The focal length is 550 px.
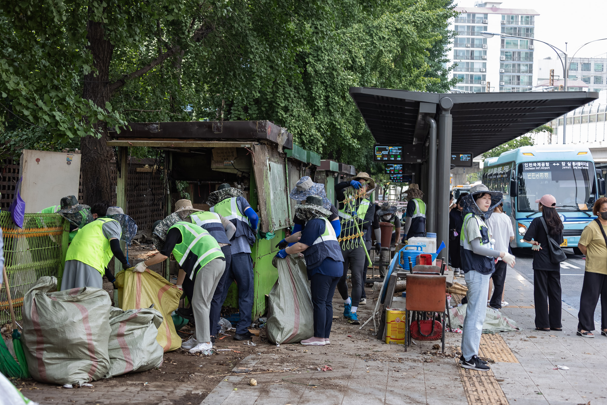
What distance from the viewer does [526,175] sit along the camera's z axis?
1620 cm

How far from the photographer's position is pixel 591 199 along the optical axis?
51.8ft

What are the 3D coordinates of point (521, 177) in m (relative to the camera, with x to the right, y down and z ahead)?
(6.41, -0.73, 16.17)

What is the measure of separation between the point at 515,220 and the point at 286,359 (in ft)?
39.6

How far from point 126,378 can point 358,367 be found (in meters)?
2.14

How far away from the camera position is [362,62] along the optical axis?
16.4m

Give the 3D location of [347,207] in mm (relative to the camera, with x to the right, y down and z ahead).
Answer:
(662, 73, 8250)

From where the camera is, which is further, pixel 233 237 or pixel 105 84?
pixel 105 84

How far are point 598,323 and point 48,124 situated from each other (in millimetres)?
7781

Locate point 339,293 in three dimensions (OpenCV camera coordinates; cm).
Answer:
(57, 144, 870)

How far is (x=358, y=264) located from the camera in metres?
7.70

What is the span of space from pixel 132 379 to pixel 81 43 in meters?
4.61

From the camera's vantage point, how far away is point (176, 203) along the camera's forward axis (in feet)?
20.3

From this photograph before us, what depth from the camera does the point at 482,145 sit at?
56.4ft

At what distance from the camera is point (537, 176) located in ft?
52.7

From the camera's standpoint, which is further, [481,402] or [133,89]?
[133,89]

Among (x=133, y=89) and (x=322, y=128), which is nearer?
(x=133, y=89)

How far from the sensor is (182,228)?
563cm

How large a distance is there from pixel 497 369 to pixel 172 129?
473cm

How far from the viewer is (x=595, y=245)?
6.96 meters

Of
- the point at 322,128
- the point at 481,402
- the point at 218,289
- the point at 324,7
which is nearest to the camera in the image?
the point at 481,402

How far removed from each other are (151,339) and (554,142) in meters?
76.2

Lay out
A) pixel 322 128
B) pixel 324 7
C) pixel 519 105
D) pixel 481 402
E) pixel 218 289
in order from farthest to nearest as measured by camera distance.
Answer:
pixel 322 128 > pixel 324 7 > pixel 519 105 > pixel 218 289 > pixel 481 402
